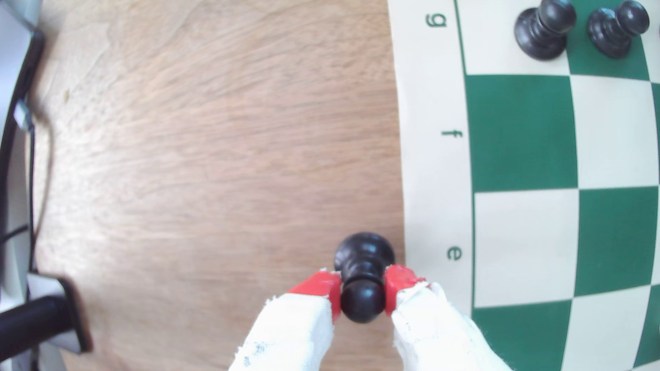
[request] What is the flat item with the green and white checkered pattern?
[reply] A chessboard
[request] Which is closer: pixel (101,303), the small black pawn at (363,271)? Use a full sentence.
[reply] Looking at pixel (101,303) and the small black pawn at (363,271), what sits nearer the lens is the small black pawn at (363,271).
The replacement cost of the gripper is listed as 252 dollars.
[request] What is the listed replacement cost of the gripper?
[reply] 252 dollars
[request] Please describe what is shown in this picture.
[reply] A gripper with red-tipped white fingers is positioned around a black chess piece on a wooden surface, beside a green and white chessboard bearing other black pieces.
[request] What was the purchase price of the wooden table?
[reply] The purchase price cannot be determined from the photo.
